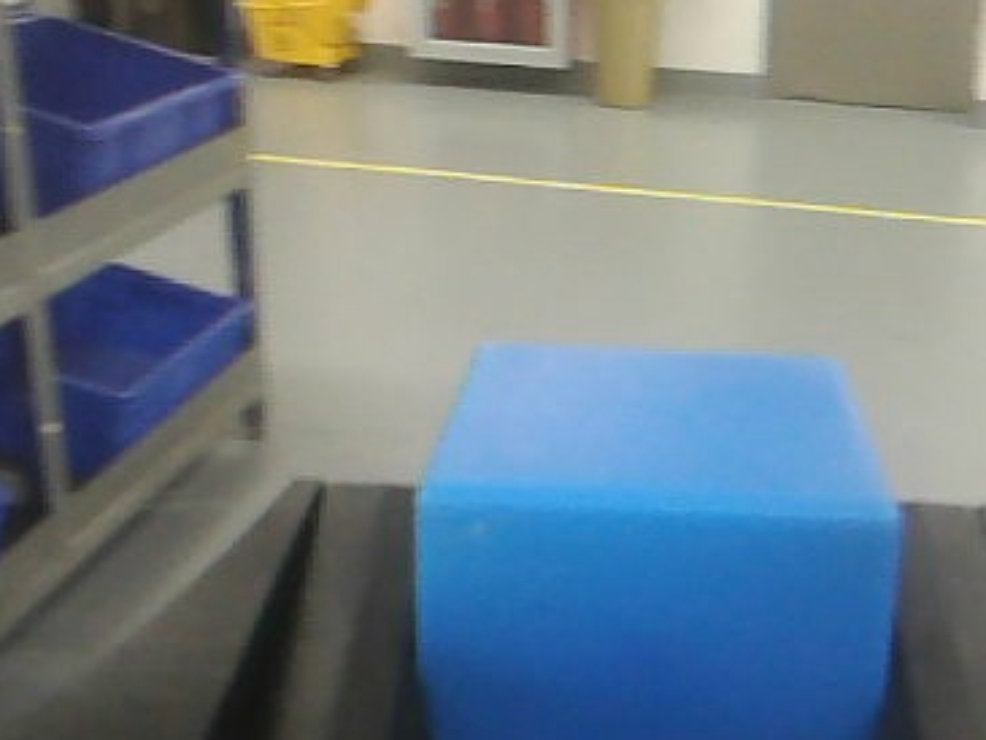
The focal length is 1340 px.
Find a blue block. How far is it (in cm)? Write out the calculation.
Location: (663, 530)
Edge pixels: (420, 622), (890, 641)
Size in the image = √((890 − 420)² + (641 − 622)²) = 470 px
Actual size ≈ 3.3 cm
Depth = focal length × actual size / size in the image = 1340 × 3.3 / 470 = 9.4 cm
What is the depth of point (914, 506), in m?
0.106
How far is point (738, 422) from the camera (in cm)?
10.2
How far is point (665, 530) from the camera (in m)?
0.091
